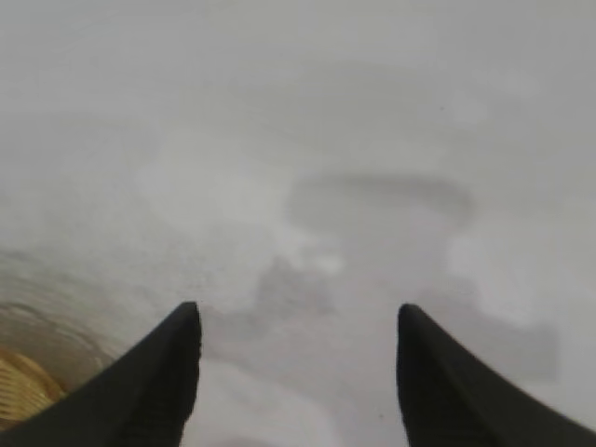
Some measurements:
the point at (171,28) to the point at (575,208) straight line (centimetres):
22.8
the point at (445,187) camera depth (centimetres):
23.4
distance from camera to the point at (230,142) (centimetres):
25.7
